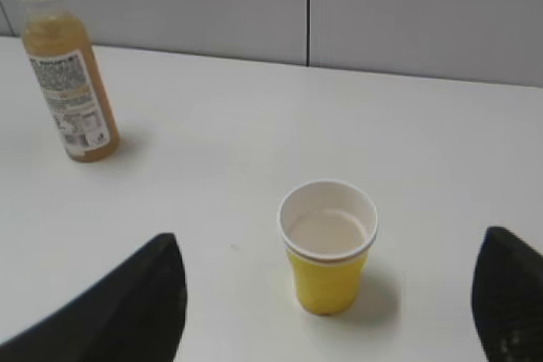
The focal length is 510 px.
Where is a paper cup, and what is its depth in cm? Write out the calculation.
Position in the image: (328, 219)
Opposite edges: (317, 181), (350, 304)
Span in the image = sqrt((350 - 317)**2 + (304 - 181)**2) = 127 px
Real span ~ 9.6 cm
Distance = focal length * real span / span in the image = 510 * 9.6 / 127 = 38.6 cm
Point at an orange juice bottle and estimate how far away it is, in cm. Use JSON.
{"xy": [57, 43], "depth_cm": 41.9}
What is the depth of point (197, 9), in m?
0.609
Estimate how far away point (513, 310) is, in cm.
10.1
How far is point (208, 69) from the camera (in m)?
0.619
